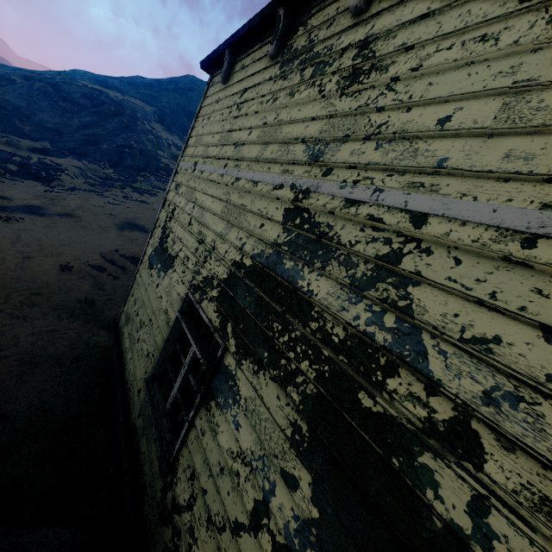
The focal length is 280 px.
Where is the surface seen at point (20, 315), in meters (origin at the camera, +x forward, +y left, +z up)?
(6.99, 6.48, -0.99)

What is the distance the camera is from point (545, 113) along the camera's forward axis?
1.21m

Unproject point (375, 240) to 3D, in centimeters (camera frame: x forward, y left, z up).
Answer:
(171, -62, 22)

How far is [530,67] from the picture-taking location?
51.3 inches

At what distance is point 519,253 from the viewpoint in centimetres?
115

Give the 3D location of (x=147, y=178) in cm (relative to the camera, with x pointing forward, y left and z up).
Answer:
(2122, 985, 753)

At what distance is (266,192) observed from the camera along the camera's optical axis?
285cm

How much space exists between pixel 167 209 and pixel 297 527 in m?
5.67

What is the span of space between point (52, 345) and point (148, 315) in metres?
3.58

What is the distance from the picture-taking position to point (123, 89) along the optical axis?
1460 inches

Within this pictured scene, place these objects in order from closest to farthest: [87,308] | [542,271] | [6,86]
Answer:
[542,271]
[87,308]
[6,86]

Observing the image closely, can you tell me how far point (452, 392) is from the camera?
120cm

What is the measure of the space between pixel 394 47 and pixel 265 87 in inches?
80.2

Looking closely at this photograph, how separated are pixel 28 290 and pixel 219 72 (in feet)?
26.1

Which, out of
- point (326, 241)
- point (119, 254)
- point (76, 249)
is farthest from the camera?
point (119, 254)

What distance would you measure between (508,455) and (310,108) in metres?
2.84

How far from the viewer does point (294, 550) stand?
1579 millimetres

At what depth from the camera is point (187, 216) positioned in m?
4.70

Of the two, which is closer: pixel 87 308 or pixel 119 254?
pixel 87 308

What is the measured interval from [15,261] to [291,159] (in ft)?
33.9

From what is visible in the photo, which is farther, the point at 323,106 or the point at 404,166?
the point at 323,106

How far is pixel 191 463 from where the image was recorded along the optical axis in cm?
264

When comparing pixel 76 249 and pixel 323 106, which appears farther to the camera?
pixel 76 249
